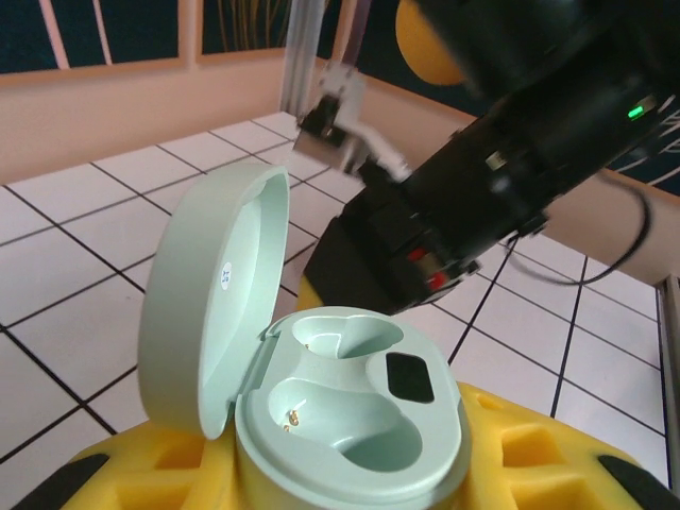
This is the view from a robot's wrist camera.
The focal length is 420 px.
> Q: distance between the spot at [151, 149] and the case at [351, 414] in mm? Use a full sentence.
In the real scene, the spot at [151, 149] and the case at [351, 414] are separated by 617 millimeters, point to point.
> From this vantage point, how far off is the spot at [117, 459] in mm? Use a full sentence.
In this image, the depth of the spot at [117, 459] is roughly 62 millimeters.
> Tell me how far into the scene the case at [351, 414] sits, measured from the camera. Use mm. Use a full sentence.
By my estimate, the case at [351, 414] is 73 millimeters from the camera.
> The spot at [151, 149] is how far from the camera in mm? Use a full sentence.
The depth at the spot at [151, 149] is 598 millimeters.
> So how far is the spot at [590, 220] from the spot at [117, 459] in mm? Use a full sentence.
Taking depth into account, the spot at [590, 220] and the spot at [117, 459] are 759 millimeters apart.
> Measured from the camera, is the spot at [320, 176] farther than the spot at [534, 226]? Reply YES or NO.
YES
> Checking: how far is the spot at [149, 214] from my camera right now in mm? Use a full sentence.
The distance between the camera and the spot at [149, 214] comes out to 481 millimeters.
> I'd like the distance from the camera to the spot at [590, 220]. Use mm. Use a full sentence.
The z-distance from the camera to the spot at [590, 220] is 674 millimeters.
